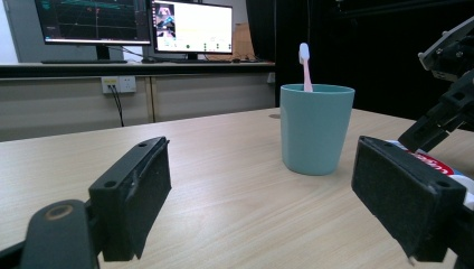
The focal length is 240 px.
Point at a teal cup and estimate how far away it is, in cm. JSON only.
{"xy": [316, 129], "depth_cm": 27.0}
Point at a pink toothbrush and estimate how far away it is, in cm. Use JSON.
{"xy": [305, 67], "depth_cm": 34.4}
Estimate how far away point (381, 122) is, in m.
0.541
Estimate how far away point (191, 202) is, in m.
0.238
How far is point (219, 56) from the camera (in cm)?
207.0
